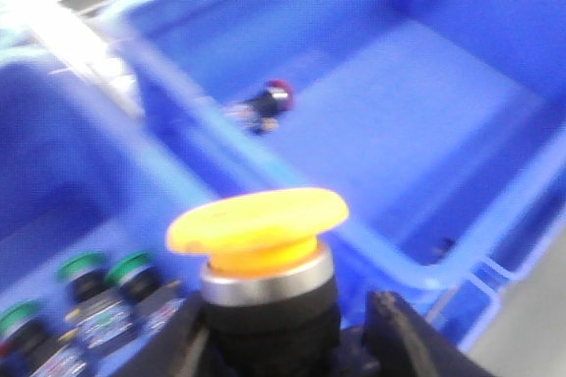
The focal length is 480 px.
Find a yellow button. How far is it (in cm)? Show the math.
Pixel: (261, 233)
Edge pixels: (168, 247), (340, 222)
Span in pixels = sqrt((340 - 168)^2 + (247 - 222)^2) = 174 px
Actual span: about 3.2 cm
Depth = focal length * actual span / span in pixels = 480 * 3.2 / 174 = 8.8 cm
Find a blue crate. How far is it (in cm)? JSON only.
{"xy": [444, 112], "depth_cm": 57.0}
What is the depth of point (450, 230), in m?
0.482
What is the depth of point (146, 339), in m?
0.353
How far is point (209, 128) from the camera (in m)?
0.317
